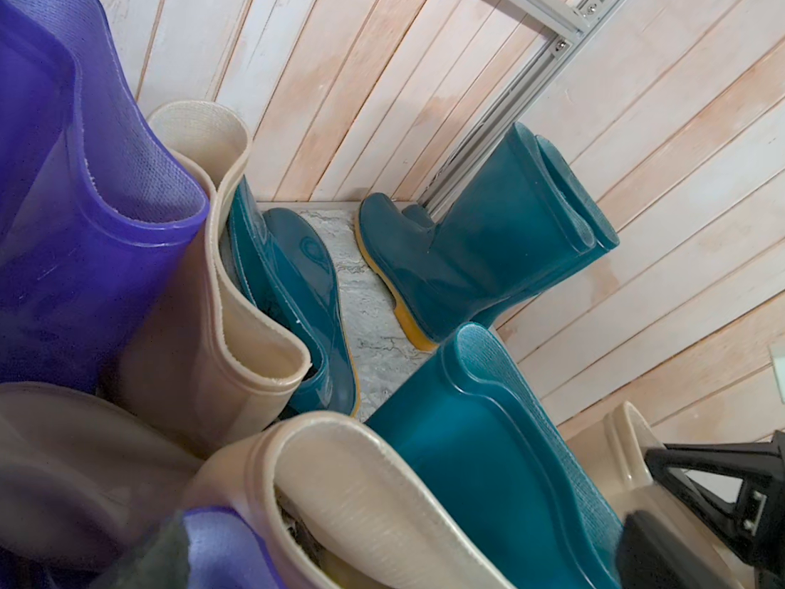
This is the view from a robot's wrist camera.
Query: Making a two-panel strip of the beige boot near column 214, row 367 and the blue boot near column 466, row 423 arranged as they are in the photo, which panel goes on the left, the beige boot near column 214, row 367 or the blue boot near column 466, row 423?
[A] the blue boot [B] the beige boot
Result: B
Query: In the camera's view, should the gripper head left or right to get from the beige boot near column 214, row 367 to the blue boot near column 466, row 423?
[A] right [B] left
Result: A
